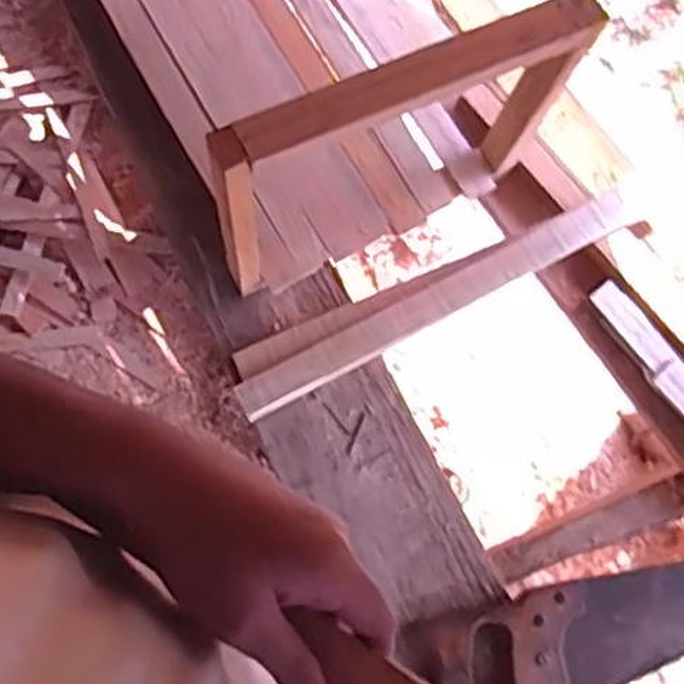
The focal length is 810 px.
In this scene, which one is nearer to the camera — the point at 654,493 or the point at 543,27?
the point at 543,27

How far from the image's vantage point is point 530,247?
877 mm

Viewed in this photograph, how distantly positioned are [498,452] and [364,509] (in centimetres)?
54.6

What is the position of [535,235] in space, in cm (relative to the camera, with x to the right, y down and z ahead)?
(20.2, -11.5, 87.9)

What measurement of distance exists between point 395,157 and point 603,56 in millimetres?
1764

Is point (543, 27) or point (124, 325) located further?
point (124, 325)

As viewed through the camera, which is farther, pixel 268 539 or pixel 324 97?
pixel 324 97

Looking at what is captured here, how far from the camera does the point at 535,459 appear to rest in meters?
1.346

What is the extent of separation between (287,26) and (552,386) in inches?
29.83

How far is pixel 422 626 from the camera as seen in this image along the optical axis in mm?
822

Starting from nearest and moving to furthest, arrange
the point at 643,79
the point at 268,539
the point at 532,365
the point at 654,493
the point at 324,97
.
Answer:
the point at 268,539 < the point at 324,97 < the point at 654,493 < the point at 532,365 < the point at 643,79

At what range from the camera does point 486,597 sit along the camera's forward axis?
0.821 m

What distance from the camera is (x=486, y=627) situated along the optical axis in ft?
2.671

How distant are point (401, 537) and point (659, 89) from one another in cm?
195.5

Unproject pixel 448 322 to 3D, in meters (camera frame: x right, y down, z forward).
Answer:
(0.171, -0.036, 1.368)

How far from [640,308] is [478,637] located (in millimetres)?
374

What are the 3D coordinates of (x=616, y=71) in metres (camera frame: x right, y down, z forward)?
(0.786, -0.785, 2.374)

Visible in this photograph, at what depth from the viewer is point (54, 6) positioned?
5.126 ft

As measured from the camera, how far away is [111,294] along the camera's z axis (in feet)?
4.874

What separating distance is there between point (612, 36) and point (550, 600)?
1.972 m

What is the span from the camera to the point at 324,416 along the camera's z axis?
853 millimetres

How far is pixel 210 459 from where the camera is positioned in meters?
0.406

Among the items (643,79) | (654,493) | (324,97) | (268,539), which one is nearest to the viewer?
(268,539)
